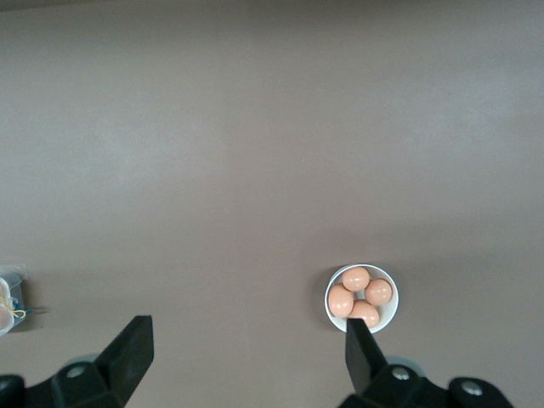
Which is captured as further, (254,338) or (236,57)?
(254,338)

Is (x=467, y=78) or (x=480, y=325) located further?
(x=480, y=325)

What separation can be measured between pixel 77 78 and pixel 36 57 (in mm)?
74

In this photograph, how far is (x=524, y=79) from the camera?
0.533m

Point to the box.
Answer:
(8, 299)

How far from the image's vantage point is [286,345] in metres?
0.581

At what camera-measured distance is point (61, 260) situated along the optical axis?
22.44 inches

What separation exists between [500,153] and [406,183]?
6.44 inches

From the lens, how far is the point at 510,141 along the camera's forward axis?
1.782 feet

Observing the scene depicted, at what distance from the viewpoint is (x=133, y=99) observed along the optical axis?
540mm

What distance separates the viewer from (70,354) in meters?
0.587

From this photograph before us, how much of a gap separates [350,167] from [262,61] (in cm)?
22.6

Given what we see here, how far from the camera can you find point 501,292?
569mm

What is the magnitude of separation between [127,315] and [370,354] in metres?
0.565

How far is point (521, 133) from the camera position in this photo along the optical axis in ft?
1.777

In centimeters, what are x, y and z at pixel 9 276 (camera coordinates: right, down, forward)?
(-45.8, 12.4, 56.5)

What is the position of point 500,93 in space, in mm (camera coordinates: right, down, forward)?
(372, -185, 535)
